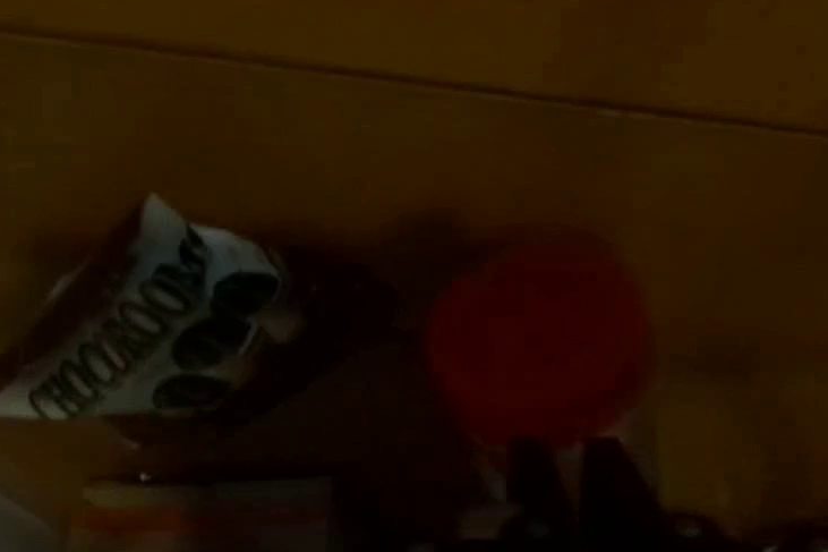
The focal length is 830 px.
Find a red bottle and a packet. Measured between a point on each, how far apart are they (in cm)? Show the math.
Red bottle: pixel (539, 324), depth: about 18.3 cm
Packet: pixel (179, 334), depth: about 19.8 cm
Offset across the image: about 8.4 cm
Depth offset = 19.8 - 18.3 = 1.5 cm
Straight-line distance = sqrt(offset across the image^2 + depth offset^2) = sqrt(8.4^2 + 1.5^2) = 8.5 cm
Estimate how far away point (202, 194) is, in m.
0.21
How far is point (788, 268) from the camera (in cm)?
21.7
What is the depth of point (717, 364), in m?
0.25
